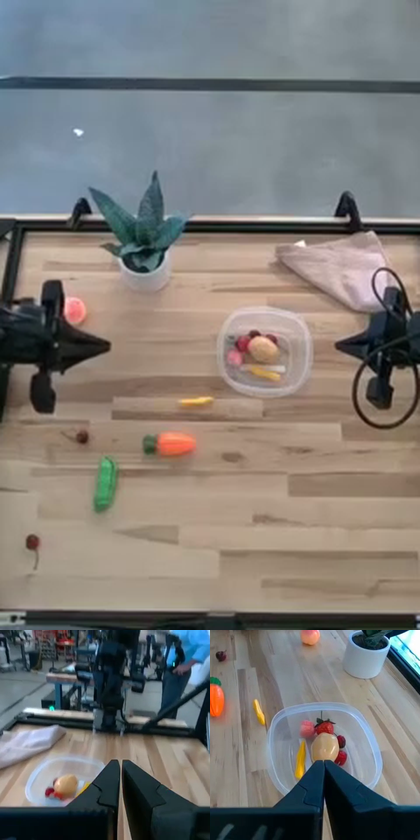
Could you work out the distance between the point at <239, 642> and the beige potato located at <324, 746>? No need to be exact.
Around 17 inches.
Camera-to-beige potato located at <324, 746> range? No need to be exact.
Close to 12 inches.
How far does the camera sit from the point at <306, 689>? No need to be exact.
18 inches from the camera.
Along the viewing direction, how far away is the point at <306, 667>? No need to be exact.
Roughly 20 inches.
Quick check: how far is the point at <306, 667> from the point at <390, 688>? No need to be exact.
Somewhere around 9 inches.
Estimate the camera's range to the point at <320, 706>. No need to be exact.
16 inches, roughly.
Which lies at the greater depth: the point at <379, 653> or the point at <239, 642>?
Looks like the point at <239, 642>.
